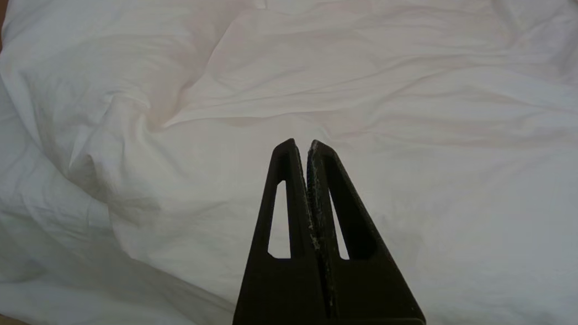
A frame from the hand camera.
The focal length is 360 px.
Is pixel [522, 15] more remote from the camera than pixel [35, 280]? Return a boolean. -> True
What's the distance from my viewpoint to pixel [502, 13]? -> Roughly 819 mm.
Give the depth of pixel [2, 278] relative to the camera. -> Roughly 573 mm.
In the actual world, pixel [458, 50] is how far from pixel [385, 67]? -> Roughly 176 mm.
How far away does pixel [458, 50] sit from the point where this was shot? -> Roughly 651 mm.
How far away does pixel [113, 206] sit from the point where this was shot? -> Roughly 341 mm.
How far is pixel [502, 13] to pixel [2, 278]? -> Roughly 1124 mm.
